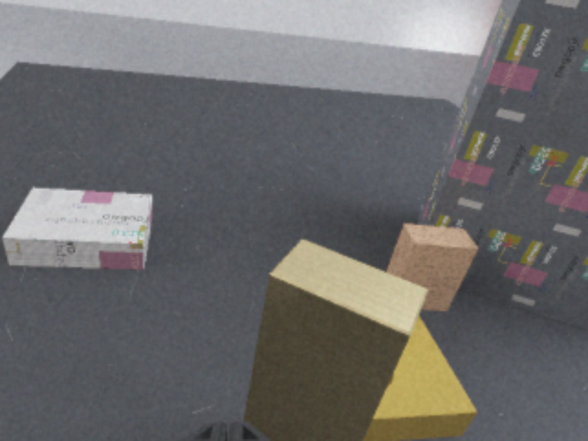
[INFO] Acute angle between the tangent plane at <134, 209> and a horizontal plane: 0°
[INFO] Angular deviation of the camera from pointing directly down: 59°
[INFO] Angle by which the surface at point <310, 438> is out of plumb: 0°
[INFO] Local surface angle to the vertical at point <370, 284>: 90°
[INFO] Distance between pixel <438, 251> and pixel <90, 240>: 23.1 cm
